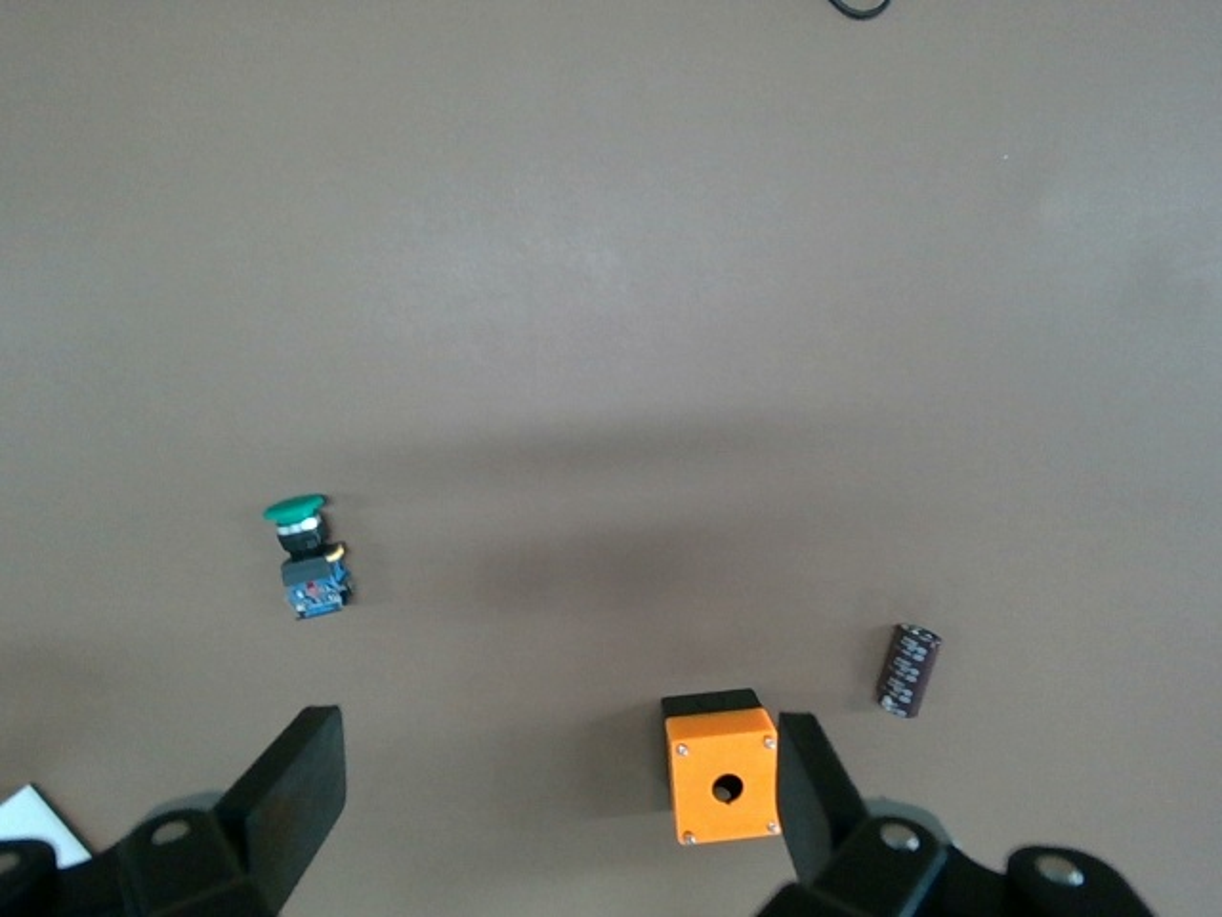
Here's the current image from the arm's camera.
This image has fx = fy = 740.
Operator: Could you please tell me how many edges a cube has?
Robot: Twelve edges
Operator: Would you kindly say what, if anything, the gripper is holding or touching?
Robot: It doesn't appear to be holding anything
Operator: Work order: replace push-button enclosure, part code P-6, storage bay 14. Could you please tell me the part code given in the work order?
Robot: The part code is P-6.
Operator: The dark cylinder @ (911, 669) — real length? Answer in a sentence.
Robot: I make the dark cylinder @ (911, 669) about 6.8 cm.
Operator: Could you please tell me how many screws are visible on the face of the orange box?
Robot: There are four screws visible on the face of the orange box.
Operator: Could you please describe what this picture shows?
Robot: Two black gripper fingers reach over a plain grey-brown surface with an orange and black box, a green-capped push button, a dark cylinder with pale markings, and parts of a white object and a black curved item at the edges.
